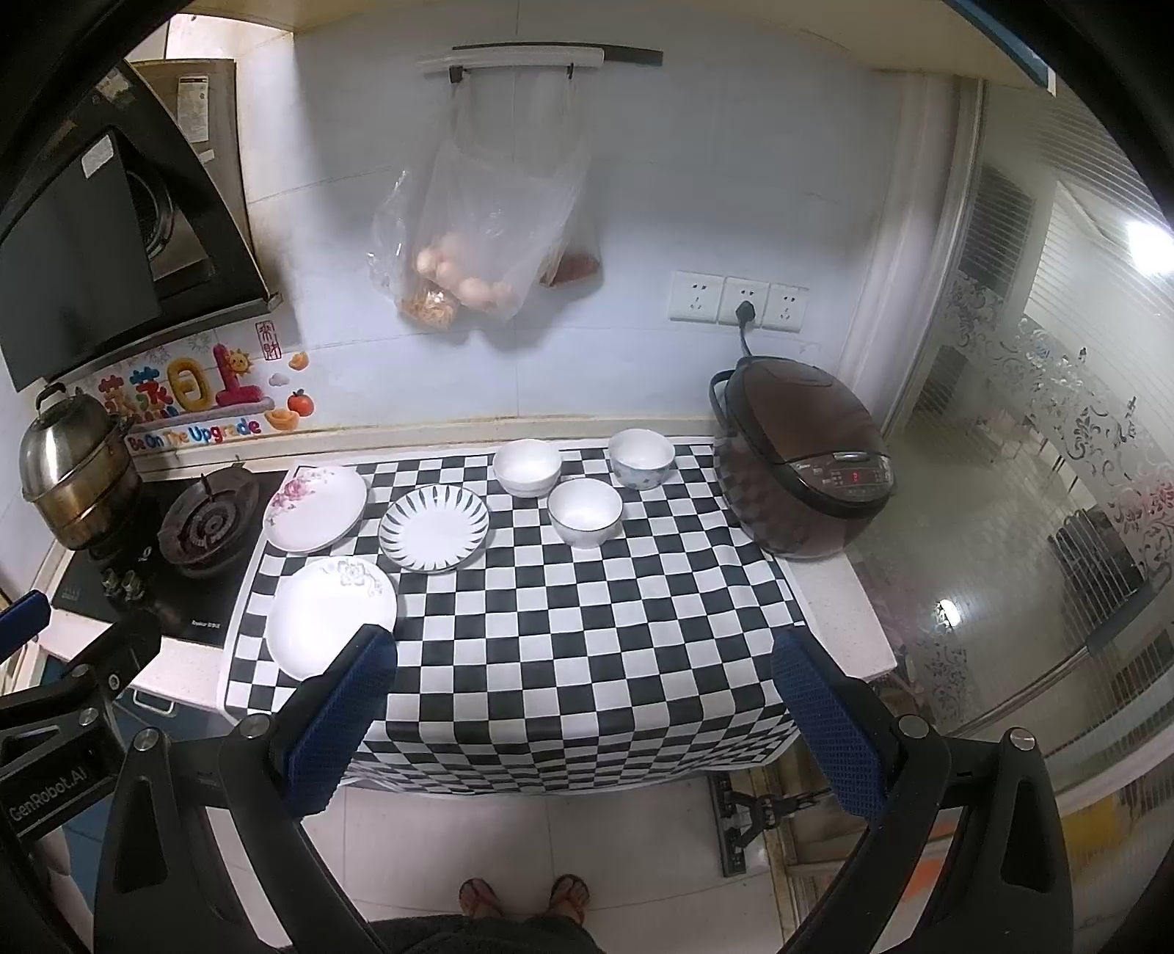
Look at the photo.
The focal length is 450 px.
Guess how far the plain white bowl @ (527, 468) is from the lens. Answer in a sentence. From where the picture was taken, the plain white bowl @ (527, 468) is about 75.3 centimetres away.
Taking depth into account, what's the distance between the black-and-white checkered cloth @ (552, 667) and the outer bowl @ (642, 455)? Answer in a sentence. From the black-and-white checkered cloth @ (552, 667) to the outer bowl @ (642, 455) it is 38.5 centimetres.
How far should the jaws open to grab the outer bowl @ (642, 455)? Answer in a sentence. For the outer bowl @ (642, 455), the width is 11.2 centimetres.
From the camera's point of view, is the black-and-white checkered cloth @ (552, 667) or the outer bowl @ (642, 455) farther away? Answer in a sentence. As for the outer bowl @ (642, 455) and the black-and-white checkered cloth @ (552, 667), the farther away is the outer bowl.
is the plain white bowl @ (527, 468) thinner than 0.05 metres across no
